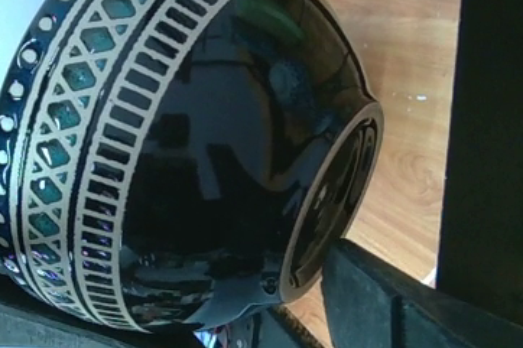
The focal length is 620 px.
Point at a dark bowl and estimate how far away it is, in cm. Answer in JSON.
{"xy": [189, 122], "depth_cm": 11.9}
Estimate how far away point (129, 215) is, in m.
0.12
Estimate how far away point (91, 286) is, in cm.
13.5
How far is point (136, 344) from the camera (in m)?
0.16
